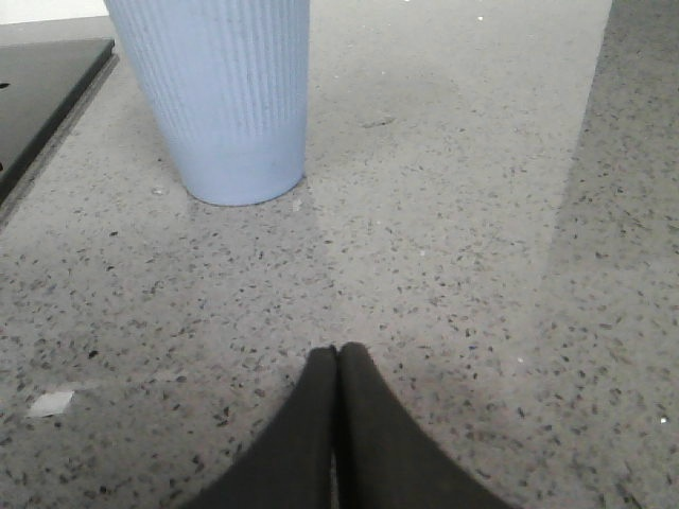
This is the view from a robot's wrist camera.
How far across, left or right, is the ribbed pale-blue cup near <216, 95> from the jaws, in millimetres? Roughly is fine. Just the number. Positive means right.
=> -45
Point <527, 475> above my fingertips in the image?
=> no
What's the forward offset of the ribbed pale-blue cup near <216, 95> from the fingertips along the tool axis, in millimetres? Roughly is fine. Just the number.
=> 98
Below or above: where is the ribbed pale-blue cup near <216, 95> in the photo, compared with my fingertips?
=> above
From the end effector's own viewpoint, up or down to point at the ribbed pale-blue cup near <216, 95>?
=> up
